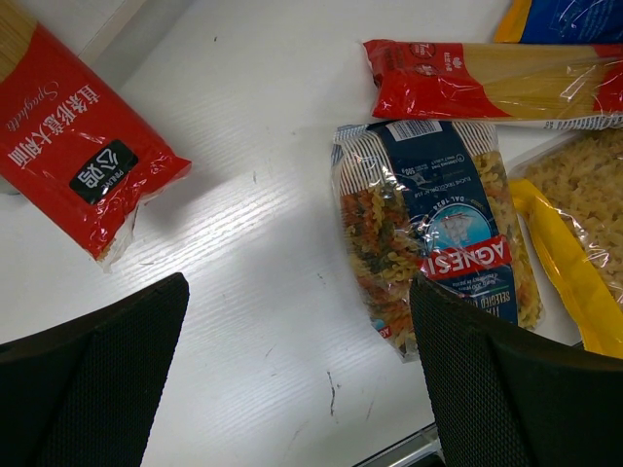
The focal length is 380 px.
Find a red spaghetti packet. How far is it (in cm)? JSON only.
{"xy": [79, 153], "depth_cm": 22.2}
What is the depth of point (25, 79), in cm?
21.8
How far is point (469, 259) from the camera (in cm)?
27.5
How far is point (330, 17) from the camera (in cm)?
32.6
